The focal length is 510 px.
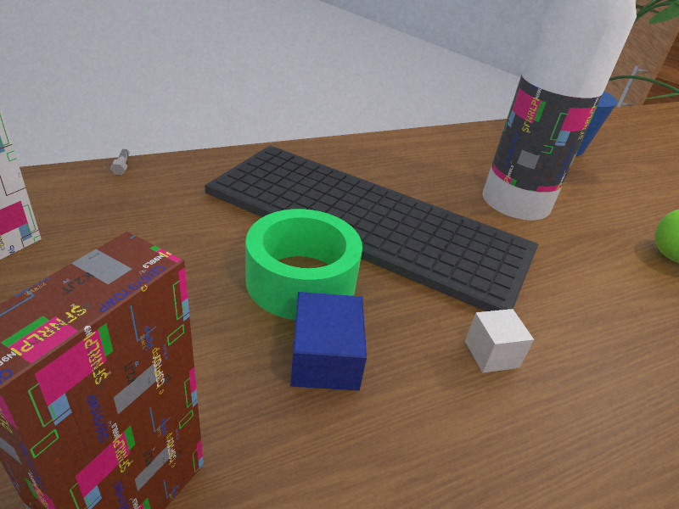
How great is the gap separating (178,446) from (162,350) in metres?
0.085

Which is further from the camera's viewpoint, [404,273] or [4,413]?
[404,273]

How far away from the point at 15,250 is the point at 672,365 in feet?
2.005

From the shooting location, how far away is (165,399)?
0.266 m

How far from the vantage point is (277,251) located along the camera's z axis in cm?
50.9

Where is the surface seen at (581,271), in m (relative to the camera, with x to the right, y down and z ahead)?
(0.264, 0.018, 0.560)

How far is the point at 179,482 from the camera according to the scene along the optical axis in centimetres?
31.9

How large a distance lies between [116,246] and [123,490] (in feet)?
0.425

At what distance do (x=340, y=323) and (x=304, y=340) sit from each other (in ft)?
0.112

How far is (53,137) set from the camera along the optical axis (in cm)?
202.5

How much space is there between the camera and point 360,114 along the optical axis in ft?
8.367

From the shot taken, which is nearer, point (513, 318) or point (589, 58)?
point (513, 318)

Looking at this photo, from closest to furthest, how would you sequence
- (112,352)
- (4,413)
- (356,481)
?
(4,413) → (112,352) → (356,481)

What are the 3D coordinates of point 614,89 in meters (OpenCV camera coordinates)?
(0.817, -0.491, 1.531)

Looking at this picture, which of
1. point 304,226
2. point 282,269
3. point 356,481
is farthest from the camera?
point 304,226

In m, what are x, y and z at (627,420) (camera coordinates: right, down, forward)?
(0.229, 0.132, 0.409)

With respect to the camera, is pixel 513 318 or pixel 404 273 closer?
pixel 513 318

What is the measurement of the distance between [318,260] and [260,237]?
0.082 metres

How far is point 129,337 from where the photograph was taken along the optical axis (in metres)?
0.220

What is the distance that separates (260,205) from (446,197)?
0.786ft

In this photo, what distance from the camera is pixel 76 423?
21.2cm

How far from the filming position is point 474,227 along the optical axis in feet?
1.878

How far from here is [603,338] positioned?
1.574 ft
